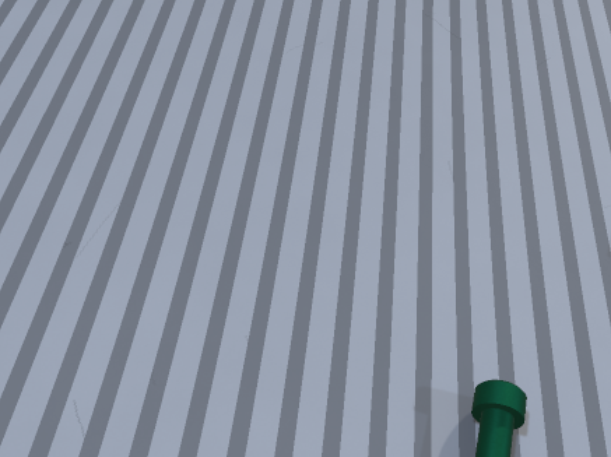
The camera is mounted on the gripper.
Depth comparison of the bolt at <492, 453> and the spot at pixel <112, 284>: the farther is the spot at pixel <112, 284>.
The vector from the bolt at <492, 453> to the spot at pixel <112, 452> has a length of 10.6 cm.
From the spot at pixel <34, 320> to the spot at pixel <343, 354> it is 9.7 cm.
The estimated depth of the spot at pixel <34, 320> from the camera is 24.0 cm.
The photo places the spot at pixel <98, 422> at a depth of 22.1 cm.
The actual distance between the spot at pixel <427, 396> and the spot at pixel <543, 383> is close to 3.9 cm.
